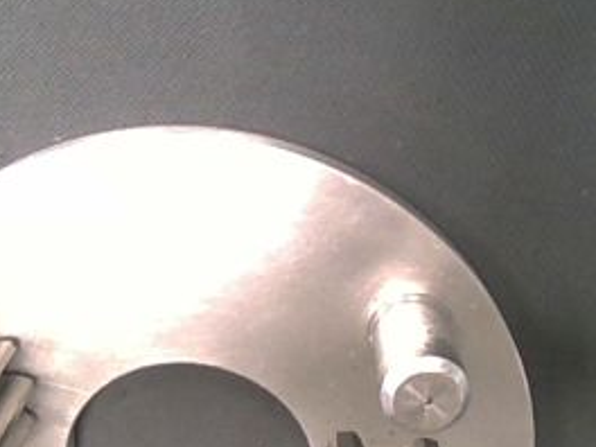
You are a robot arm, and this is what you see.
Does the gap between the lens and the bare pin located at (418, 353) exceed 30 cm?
No.
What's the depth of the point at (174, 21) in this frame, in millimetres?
151
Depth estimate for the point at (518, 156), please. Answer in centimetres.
15.8
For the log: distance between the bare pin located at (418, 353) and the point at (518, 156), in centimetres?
4.2
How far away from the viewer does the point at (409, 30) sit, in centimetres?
15.1
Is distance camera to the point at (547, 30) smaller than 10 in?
Yes.
